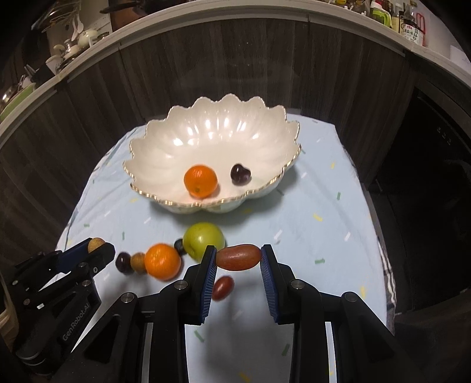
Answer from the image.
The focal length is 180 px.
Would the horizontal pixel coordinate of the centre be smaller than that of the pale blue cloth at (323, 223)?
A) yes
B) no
A)
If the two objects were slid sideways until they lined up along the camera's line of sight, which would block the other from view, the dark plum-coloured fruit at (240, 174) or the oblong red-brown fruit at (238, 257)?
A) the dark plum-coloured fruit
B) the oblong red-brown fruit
B)
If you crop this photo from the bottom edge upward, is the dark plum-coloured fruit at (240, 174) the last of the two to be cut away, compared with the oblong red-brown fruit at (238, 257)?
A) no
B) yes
B)
